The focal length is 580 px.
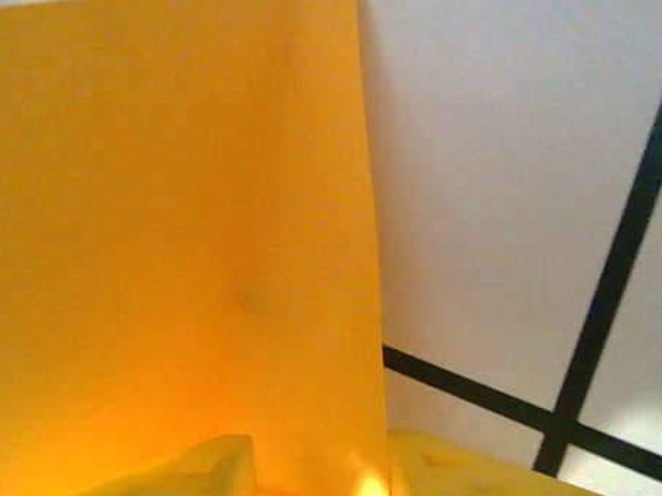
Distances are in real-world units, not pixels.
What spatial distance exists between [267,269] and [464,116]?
46 mm

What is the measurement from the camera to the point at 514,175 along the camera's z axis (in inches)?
3.81

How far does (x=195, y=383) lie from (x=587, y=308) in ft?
0.23

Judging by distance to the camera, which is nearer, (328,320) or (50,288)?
(50,288)

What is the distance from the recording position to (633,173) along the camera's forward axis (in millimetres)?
90

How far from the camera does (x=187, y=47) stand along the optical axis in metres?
0.10

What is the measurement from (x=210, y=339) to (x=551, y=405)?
0.06 meters

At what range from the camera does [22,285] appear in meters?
0.08

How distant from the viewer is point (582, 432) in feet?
0.31

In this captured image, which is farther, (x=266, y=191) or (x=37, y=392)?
(x=266, y=191)

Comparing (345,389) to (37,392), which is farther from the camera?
(345,389)

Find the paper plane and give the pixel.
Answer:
(113, 216)

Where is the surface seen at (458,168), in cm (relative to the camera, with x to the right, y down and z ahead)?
(2.2, -1.4, 10.0)

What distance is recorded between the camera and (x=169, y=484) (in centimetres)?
7.2

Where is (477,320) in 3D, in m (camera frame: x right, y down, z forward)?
(0.025, 0.012, 0.100)

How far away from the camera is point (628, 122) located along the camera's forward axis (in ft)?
0.29

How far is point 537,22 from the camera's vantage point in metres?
0.09

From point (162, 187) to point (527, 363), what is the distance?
0.07 m
